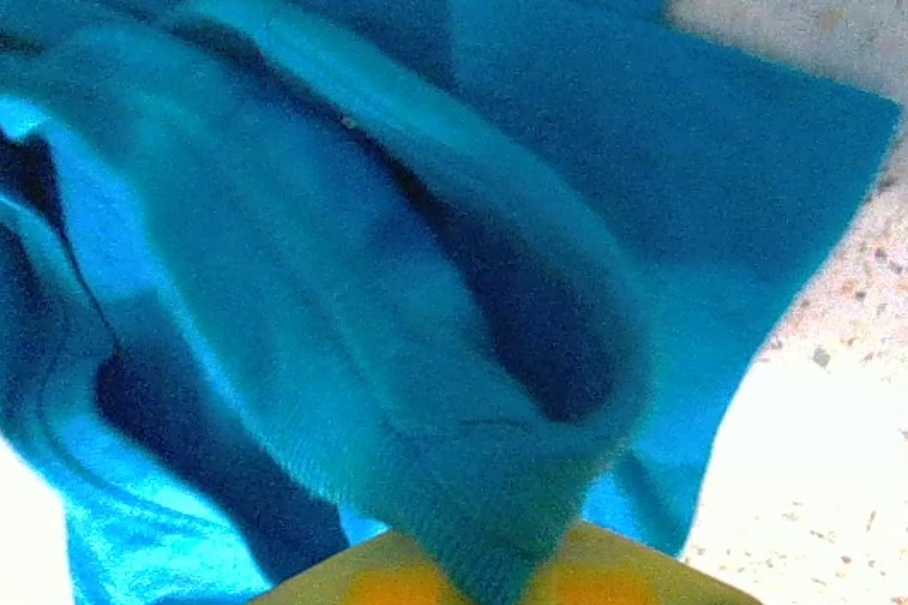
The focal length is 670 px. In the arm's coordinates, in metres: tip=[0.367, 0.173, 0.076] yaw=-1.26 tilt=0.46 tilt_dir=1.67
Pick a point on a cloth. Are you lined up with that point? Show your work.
Cloth: pixel (355, 228)
Where the gripper would land: (623, 353)
Offset right in the image ≈ -0.046 m
Offset up in the image ≈ 0.031 m
Image right, in the arm's axes = (cos(yaw), sin(yaw)) = (cos(-1.26), sin(-1.26)) = (0.306, -0.952)
Image up, in the arm's axes = (-sin(yaw), cos(yaw)) = (0.952, 0.306)
Move = offset right × image right + offset up × image up = -0.046 × (0.306, -0.952) + 0.031 × (0.952, 0.306) = (0.015, 0.053) m
Target = tip + move = (0.367, 0.173) + (0.015, 0.053) = (0.382, 0.226) m
Length of the move = √(0.015² + 0.053²) = 0.055 m
Lined up (within 0.02 m)? 0.055 ≥ 0.02, so no
